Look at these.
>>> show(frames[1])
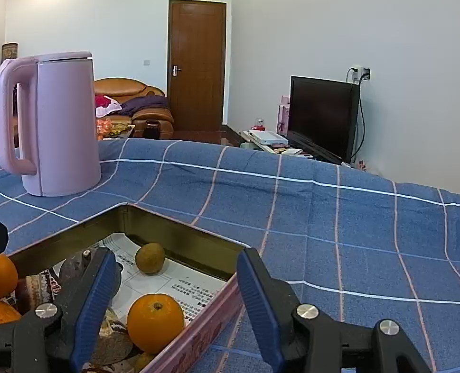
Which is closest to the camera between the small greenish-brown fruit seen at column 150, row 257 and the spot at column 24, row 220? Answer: From the camera's viewpoint, the closer of the small greenish-brown fruit seen at column 150, row 257 and the spot at column 24, row 220 is the small greenish-brown fruit seen at column 150, row 257.
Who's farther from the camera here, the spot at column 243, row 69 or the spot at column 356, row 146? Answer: Out of the spot at column 243, row 69 and the spot at column 356, row 146, the one further from the camera is the spot at column 243, row 69.
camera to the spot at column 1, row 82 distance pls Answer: Judging by eye, the spot at column 1, row 82 is 26.1 centimeters from the camera.
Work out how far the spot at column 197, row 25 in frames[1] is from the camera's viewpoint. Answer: The distance between the camera and the spot at column 197, row 25 in frames[1] comes out to 390.3 centimeters.
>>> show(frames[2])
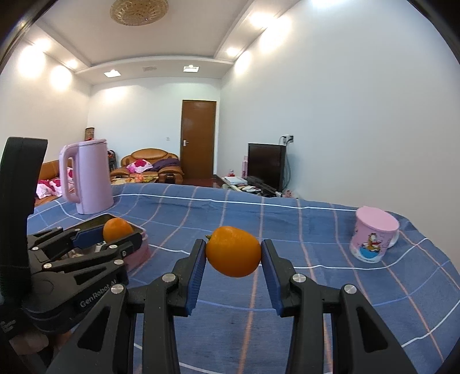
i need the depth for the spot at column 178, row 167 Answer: From where the picture was taken, the spot at column 178, row 167 is about 347.7 centimeters away.
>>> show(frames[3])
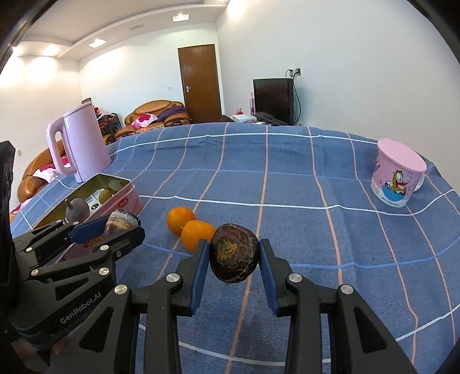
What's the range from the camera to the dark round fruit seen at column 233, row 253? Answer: The distance from the camera to the dark round fruit seen at column 233, row 253 is 10.7 centimeters.
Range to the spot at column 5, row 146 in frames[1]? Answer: In camera coordinates, the spot at column 5, row 146 in frames[1] has a depth of 28.9 centimeters.
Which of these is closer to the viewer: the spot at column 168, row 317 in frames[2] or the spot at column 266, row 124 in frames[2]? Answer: Between the spot at column 168, row 317 in frames[2] and the spot at column 266, row 124 in frames[2], the one closer to the camera is the spot at column 168, row 317 in frames[2].
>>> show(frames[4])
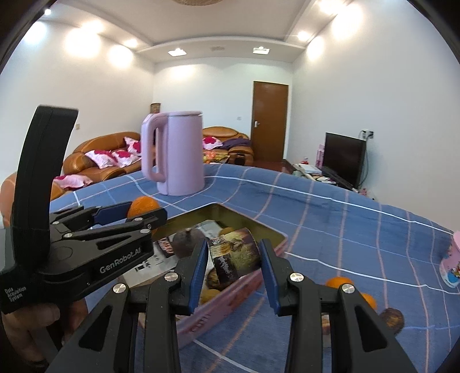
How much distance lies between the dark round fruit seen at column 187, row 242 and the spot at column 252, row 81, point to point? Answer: Between the dark round fruit seen at column 187, row 242 and the spot at column 252, row 81, the distance is 452.9 centimeters.
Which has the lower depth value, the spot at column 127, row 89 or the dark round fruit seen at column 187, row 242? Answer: Of the spot at column 127, row 89 and the dark round fruit seen at column 187, row 242, the camera is closer to the dark round fruit seen at column 187, row 242.
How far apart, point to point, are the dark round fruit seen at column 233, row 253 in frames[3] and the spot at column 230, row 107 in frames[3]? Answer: Measured point to point, the dark round fruit seen at column 233, row 253 in frames[3] and the spot at column 230, row 107 in frames[3] are 396.3 centimeters apart.
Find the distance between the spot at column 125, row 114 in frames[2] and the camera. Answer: The spot at column 125, row 114 in frames[2] lies at roughly 343.5 centimeters from the camera.
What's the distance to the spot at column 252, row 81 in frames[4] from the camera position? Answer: The depth at the spot at column 252, row 81 in frames[4] is 363.7 centimeters.
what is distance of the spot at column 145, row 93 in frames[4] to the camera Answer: Measured from the camera, the spot at column 145, row 93 in frames[4] is 348.4 centimeters away.
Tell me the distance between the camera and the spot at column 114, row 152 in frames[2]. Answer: Measured from the camera, the spot at column 114, row 152 in frames[2] is 358.5 centimeters away.
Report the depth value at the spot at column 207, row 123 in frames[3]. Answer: The spot at column 207, row 123 in frames[3] lies at roughly 38.7 centimeters from the camera.
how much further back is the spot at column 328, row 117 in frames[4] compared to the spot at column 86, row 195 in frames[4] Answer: The range offset of the spot at column 328, row 117 in frames[4] beyond the spot at column 86, row 195 in frames[4] is 167.2 centimeters.
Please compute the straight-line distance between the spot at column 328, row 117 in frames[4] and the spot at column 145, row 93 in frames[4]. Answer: The segment joining the spot at column 328, row 117 in frames[4] and the spot at column 145, row 93 in frames[4] has a length of 408.2 centimeters.
